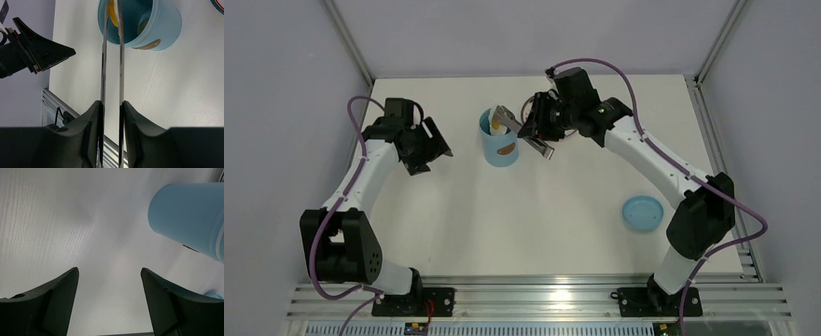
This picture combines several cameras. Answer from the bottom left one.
### Tell me how much farther the gripper must advance to line up with the lunch box near (189, 216). (Unit: cm) A rough figure will do.
9 cm in the pointing direction.

### Does the end effector need a leftward or rightward shift to align with the lunch box near (189, 216)?
Pretty sure it's right.

